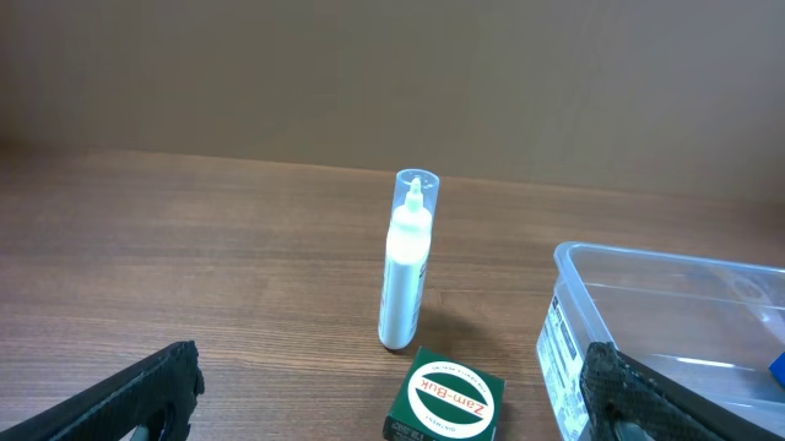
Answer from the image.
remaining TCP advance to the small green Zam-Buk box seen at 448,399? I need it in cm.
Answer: approximately 10.9 cm
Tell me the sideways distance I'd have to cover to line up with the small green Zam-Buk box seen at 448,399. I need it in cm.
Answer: right 3.6 cm
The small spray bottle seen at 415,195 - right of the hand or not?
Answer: yes
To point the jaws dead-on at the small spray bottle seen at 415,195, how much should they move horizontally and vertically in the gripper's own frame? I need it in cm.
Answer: right 1.5 cm, down 3.1 cm
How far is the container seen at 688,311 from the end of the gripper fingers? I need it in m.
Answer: approximately 0.321 m
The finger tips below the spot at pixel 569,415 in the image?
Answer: no
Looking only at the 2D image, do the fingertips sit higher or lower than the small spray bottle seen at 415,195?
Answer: lower
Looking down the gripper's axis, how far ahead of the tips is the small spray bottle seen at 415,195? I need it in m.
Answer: approximately 0.180 m
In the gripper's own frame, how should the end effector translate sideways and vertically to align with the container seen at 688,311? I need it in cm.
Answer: right 23.4 cm, down 12.9 cm
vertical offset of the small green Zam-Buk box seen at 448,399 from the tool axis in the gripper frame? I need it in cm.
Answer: down 14.4 cm
